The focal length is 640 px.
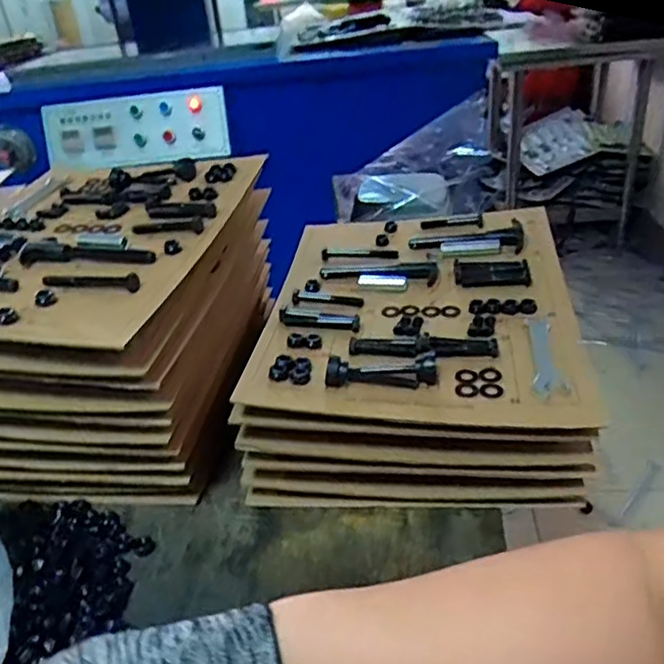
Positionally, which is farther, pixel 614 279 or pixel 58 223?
pixel 614 279

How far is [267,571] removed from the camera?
52.0cm

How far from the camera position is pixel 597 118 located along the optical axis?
246.8cm

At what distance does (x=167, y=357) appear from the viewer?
0.534m

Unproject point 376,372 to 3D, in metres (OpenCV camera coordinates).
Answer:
(0.039, 0.036, 0.555)

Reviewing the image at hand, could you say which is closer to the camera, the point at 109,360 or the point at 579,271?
the point at 109,360

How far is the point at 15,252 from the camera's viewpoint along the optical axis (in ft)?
2.015

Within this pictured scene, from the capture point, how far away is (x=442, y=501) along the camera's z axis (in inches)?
22.10

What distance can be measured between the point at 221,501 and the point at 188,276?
216mm

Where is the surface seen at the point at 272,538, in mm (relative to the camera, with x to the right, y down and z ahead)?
(-52, 181, 557)

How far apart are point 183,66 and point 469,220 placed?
1048mm

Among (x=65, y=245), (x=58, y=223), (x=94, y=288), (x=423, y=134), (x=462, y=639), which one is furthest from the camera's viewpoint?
(x=423, y=134)

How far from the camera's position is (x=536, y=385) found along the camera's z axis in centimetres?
53.3

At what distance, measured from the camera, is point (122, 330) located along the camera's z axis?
0.497 metres

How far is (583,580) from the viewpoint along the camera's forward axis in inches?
11.75

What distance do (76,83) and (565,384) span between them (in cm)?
148.6

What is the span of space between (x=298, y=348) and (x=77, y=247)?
0.240 m

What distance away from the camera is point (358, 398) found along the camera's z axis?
0.537 meters

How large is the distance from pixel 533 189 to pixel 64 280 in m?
2.371

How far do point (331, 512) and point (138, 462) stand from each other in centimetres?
17.8

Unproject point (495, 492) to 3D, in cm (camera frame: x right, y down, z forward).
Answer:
(14.0, 13.8, 54.7)

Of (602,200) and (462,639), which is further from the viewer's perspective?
(602,200)

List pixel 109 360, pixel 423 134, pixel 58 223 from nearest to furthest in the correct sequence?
pixel 109 360 < pixel 58 223 < pixel 423 134
